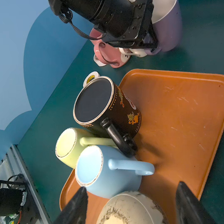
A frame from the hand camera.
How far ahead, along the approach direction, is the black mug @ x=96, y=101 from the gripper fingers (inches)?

7 inches

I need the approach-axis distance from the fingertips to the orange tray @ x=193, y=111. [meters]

0.19 meters

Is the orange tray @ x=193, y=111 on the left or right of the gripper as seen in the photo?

Right

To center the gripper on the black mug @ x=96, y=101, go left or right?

Left

